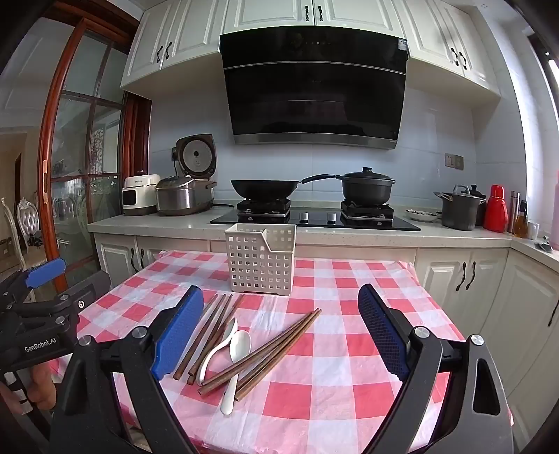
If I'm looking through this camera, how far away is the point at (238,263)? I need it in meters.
0.469 m.
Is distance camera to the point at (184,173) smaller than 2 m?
Yes.
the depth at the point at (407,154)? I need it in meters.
1.100 m.
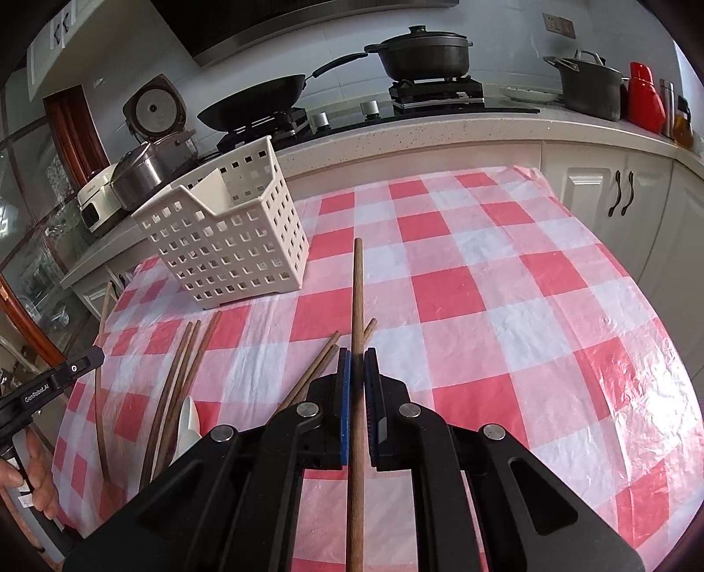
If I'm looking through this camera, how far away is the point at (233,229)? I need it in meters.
0.225 m.
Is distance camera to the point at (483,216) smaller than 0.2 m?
No.
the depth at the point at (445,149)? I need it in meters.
0.389 m.
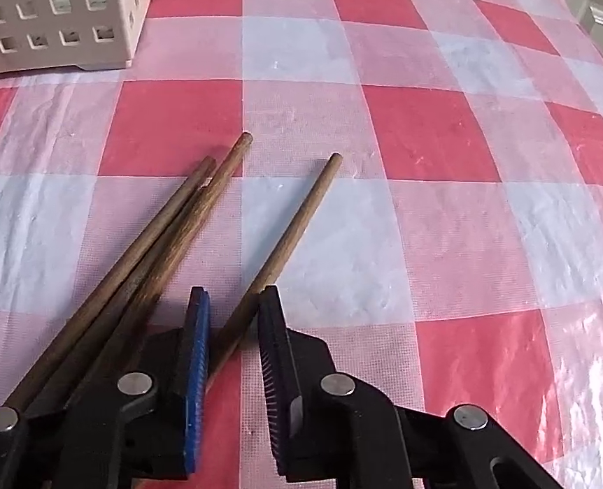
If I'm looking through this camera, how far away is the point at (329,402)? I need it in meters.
0.077 m.
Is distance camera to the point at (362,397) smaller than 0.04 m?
No.
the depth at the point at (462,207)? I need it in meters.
0.167 m.
